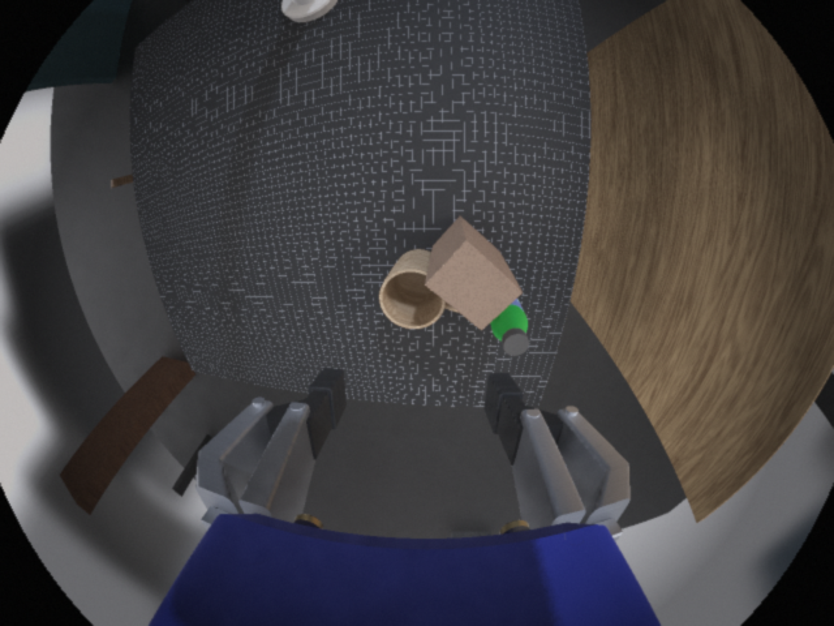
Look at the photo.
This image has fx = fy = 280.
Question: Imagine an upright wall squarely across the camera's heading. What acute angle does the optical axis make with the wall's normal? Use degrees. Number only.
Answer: 61

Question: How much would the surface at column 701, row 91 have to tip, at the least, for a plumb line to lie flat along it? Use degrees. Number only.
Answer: 0

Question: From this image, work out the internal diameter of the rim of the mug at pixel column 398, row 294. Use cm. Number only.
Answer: 7.3

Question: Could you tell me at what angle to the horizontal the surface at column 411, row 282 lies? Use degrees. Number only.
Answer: 1

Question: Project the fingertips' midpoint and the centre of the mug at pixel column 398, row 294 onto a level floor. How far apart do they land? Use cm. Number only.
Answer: 6.7

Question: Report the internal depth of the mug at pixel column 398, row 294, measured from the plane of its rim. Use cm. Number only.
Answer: 8.6

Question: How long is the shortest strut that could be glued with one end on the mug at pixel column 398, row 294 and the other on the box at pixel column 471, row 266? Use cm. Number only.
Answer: 0.5

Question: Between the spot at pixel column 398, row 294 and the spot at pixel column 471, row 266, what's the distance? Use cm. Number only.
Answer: 16.7

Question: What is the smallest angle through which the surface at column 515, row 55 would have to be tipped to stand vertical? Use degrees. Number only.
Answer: 90

